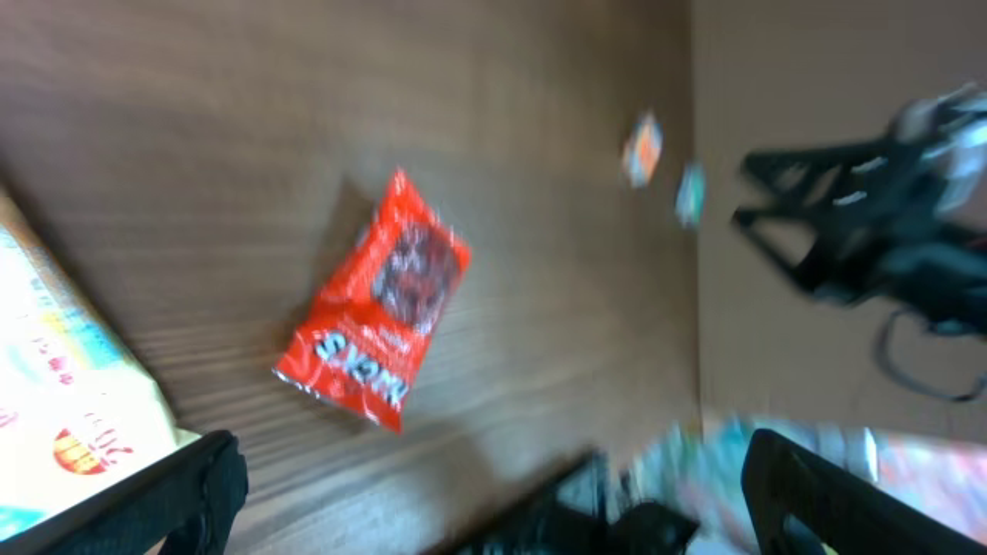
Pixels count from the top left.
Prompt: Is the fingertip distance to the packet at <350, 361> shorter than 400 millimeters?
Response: yes

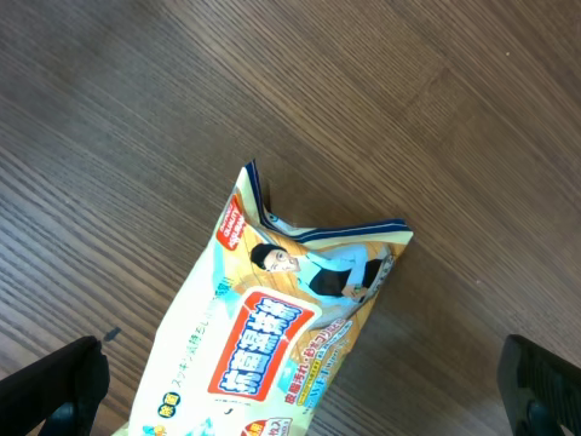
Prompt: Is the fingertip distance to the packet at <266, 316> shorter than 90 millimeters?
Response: no

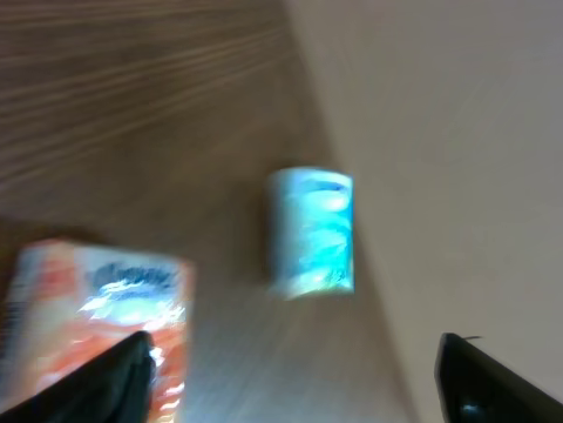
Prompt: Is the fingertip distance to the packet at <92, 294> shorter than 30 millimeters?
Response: no

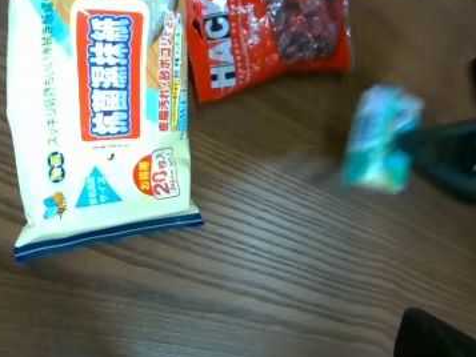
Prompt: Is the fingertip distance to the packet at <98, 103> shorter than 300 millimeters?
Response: yes

